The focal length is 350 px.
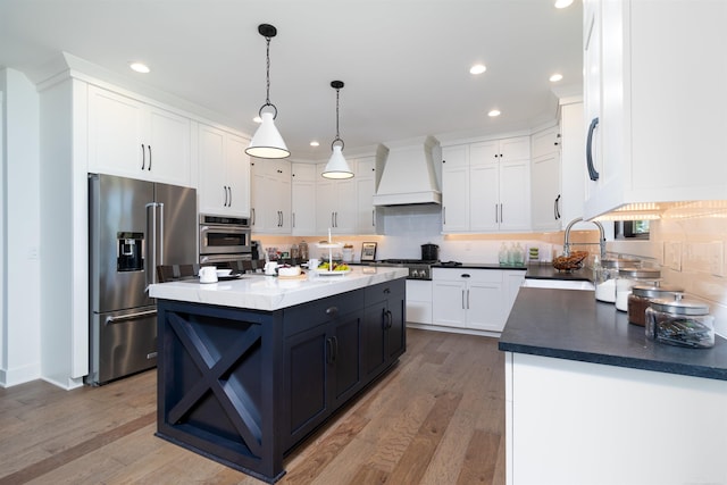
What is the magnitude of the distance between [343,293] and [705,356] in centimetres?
172

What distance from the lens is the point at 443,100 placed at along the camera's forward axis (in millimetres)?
3562

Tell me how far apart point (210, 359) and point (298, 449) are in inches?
27.6

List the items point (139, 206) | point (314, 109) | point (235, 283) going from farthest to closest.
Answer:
1. point (314, 109)
2. point (139, 206)
3. point (235, 283)

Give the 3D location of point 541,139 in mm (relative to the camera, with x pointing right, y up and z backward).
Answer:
(2038, 1185, -4051)

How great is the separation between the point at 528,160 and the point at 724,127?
3.80m

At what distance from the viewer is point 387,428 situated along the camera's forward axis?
7.27 ft

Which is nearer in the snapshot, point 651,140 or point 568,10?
point 651,140

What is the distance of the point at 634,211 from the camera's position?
1290mm

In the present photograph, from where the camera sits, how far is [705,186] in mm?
766

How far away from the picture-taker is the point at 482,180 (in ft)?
14.8

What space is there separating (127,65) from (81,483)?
9.44 feet

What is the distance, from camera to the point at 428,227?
5.19 metres

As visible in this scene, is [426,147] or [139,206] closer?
[139,206]

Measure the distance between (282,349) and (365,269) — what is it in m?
1.42

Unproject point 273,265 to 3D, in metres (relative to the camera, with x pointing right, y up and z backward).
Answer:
(-0.68, -0.17, -2.68)

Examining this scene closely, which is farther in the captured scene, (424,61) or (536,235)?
(536,235)

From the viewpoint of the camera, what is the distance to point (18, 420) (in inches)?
91.9

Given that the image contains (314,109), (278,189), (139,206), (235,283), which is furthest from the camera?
(278,189)

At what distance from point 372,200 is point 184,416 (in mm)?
3758

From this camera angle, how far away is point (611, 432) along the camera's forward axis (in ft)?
2.92

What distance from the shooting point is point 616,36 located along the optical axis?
0.88 metres

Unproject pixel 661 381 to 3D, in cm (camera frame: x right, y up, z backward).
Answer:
(70, -33, -83)
